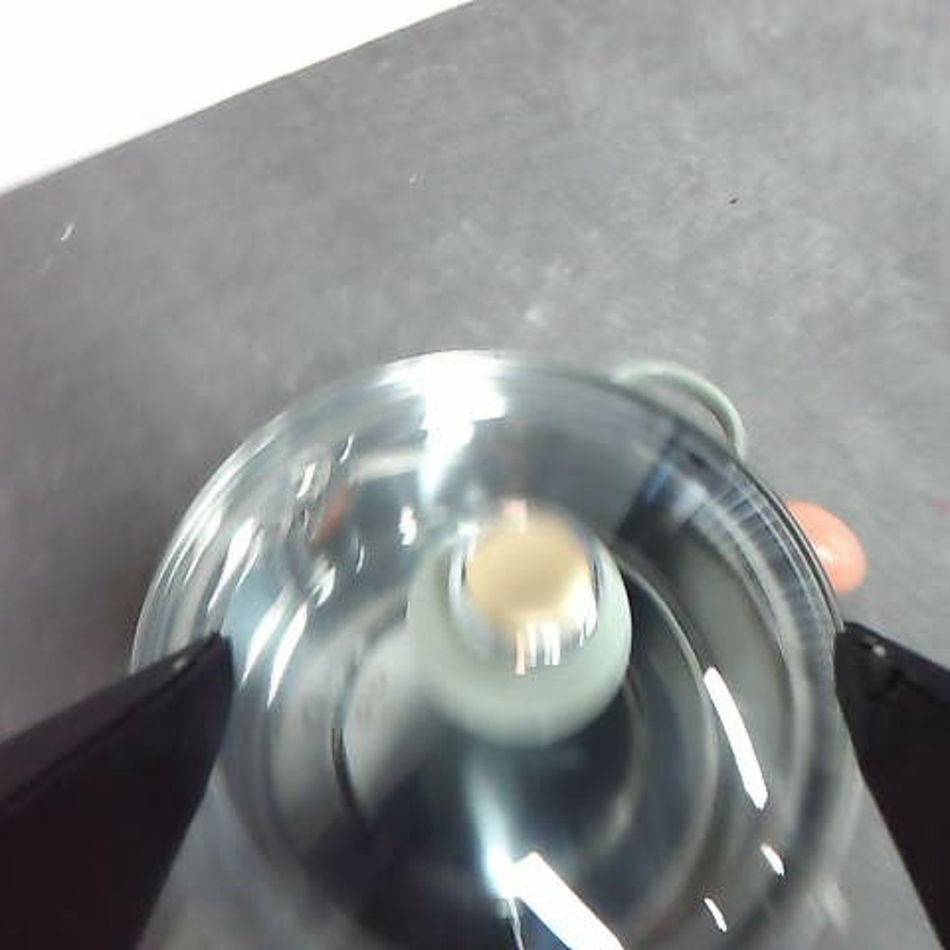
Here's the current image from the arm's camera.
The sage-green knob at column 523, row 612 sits 4.9 inches from the gripper's fingertips.
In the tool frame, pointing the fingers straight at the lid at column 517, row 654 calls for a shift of 0.2 inches to the left and 2.6 inches down.
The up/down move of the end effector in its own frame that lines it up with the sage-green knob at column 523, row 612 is 2.2 inches down.
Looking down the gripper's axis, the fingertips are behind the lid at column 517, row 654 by 4.3 inches.
